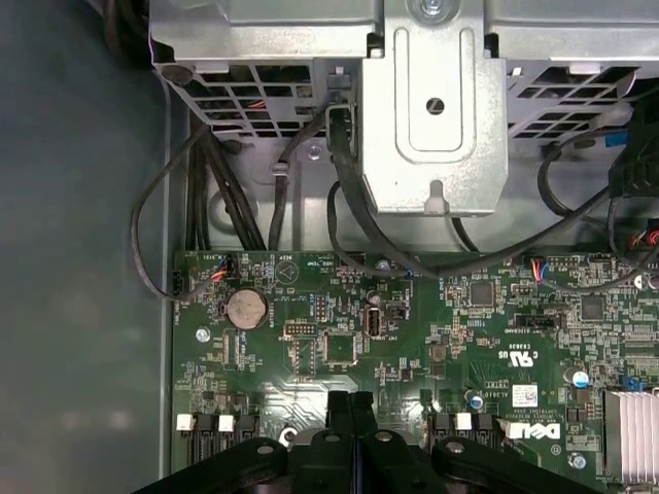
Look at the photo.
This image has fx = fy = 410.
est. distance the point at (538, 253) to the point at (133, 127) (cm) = 21
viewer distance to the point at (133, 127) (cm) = 18
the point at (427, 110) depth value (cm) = 14
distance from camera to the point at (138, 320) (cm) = 18
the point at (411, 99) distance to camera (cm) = 14
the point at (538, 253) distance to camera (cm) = 22
